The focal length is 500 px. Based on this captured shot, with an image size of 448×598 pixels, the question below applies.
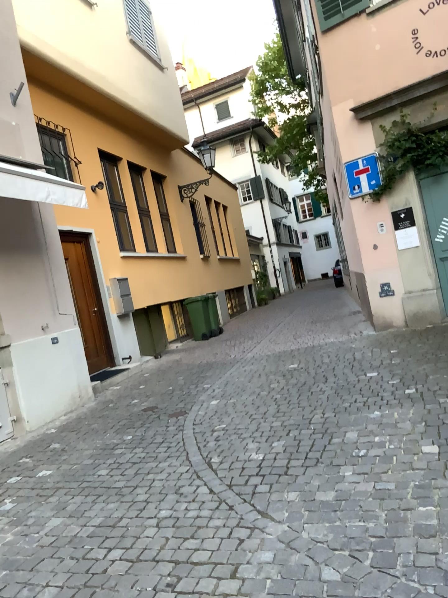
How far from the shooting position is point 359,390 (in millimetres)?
4648

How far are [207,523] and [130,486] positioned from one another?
35.5 inches

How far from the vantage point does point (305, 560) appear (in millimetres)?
2266

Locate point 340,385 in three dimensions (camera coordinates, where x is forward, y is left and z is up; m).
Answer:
(4.93, -1.17, -0.92)

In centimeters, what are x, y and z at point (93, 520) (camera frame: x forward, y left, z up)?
(302, 79, -139)

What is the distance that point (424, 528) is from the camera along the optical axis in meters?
2.35

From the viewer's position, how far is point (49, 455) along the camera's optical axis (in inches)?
173

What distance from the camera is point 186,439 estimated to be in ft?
14.0

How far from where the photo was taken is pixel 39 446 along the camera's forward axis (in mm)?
4727

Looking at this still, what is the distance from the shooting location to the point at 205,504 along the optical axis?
3006 millimetres

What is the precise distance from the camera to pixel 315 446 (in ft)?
11.7

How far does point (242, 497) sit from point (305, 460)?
0.57m

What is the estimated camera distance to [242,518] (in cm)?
276

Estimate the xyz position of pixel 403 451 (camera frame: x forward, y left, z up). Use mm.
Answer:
(3180, -1156, -1012)

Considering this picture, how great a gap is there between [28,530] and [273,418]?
7.03 feet
